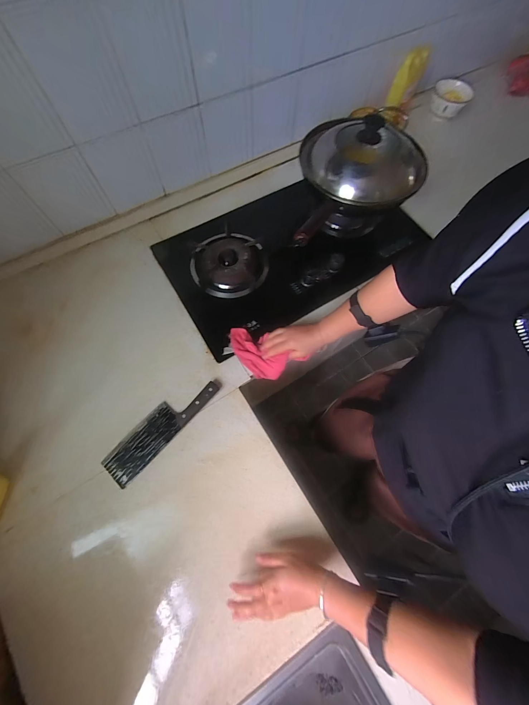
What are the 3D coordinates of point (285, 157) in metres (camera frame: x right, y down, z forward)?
(0.069, -0.645, 0.866)

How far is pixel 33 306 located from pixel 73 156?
1.205ft

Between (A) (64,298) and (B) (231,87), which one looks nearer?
(A) (64,298)

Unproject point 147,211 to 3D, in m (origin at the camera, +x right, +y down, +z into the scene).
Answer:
(-0.342, -0.413, 0.769)

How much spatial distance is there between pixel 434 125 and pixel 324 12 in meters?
0.585

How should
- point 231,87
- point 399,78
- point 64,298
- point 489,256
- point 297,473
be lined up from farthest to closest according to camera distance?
1. point 297,473
2. point 231,87
3. point 399,78
4. point 64,298
5. point 489,256

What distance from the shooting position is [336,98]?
2.744 feet

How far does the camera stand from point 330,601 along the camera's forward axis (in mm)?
409

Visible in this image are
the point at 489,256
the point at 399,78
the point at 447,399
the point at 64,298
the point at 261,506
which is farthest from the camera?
the point at 399,78

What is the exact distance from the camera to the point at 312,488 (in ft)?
3.943

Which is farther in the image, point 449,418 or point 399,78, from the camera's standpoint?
point 399,78

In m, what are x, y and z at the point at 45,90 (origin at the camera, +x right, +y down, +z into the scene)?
(-0.408, -0.488, 0.489)

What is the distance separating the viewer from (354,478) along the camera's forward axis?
1207 millimetres

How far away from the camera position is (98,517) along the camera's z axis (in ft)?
1.762

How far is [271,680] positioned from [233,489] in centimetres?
31.0

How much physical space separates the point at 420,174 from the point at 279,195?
15.04 inches

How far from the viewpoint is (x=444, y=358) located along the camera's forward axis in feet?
0.792

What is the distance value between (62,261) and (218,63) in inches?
28.40

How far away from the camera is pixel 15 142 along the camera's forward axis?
1.695 ft

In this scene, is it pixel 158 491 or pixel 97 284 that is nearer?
pixel 158 491

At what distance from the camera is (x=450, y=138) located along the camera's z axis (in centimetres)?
103.8

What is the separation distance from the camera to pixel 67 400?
626 millimetres

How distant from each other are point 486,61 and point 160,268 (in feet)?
4.654
